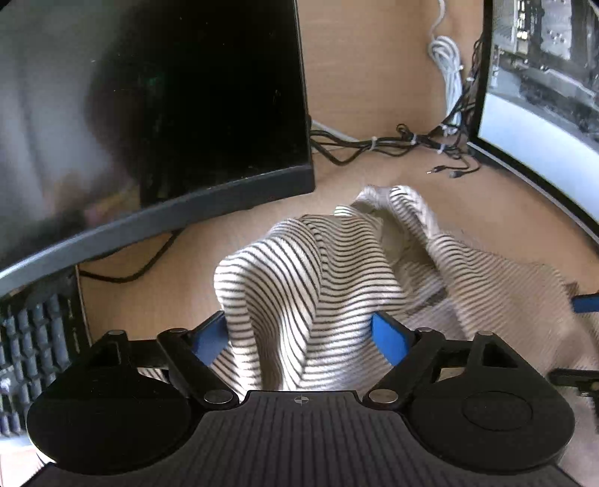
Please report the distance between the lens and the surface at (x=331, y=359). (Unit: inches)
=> Somewhere near 5.5 in.
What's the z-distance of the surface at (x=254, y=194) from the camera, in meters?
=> It's 0.153 m away.
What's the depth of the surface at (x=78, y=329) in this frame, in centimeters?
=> The camera is 15.5 cm from the surface at (x=78, y=329).
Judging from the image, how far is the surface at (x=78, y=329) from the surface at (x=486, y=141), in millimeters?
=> Straight line: 558 mm.
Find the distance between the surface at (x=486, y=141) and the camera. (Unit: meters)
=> Estimated at 0.354 m.
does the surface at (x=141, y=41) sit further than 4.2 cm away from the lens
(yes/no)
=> yes
